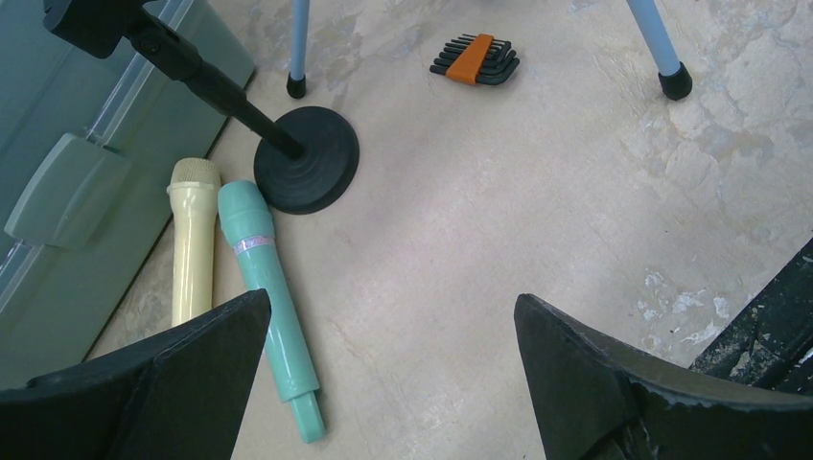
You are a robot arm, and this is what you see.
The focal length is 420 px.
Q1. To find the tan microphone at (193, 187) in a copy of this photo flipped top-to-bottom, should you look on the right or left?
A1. Left

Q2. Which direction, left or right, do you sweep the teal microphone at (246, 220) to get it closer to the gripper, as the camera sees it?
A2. Right

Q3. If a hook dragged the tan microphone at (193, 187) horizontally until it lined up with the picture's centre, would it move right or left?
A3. Right

